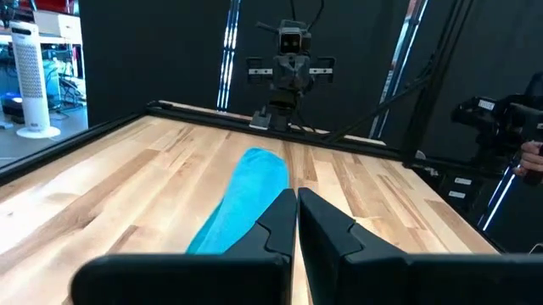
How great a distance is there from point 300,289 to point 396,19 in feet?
4.141

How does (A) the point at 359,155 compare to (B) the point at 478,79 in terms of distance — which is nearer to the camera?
(A) the point at 359,155

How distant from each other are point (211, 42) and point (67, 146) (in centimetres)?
87.5

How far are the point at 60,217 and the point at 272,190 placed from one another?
27.9 cm

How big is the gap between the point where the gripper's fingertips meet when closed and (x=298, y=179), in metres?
0.457

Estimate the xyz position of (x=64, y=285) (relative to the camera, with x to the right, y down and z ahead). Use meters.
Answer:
(-0.199, 0.124, 0.258)

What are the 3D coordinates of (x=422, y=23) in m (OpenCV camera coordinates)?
(0.646, -0.576, 1.186)

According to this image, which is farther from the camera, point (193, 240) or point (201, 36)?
point (201, 36)

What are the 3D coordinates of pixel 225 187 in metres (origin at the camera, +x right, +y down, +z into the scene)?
(-0.086, 0.058, 0.488)

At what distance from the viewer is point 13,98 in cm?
253.9

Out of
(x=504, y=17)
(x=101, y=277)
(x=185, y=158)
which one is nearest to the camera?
(x=101, y=277)

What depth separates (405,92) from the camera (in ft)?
2.463

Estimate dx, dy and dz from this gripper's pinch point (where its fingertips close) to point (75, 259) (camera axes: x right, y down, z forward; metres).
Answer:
(-0.220, 0.092, 0.177)

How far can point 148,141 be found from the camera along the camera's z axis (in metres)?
0.616

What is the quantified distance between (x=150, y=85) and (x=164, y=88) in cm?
6.3

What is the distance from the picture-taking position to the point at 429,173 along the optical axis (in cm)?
79.2

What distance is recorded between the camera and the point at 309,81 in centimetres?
56.8

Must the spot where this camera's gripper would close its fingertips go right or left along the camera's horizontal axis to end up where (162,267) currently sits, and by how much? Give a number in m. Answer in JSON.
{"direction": "left", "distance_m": 0.024}

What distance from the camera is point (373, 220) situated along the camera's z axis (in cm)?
46.3

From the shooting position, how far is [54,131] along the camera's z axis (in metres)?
2.401

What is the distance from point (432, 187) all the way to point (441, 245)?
0.257m

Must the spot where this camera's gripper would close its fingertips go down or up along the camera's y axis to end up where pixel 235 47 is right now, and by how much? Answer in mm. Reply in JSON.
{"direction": "up", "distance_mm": 509}

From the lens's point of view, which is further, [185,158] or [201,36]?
[201,36]

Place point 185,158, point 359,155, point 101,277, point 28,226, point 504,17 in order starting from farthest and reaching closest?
1. point 504,17
2. point 359,155
3. point 185,158
4. point 28,226
5. point 101,277

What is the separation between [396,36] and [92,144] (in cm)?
122.9

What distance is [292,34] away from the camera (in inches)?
22.21

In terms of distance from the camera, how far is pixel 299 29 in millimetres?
573
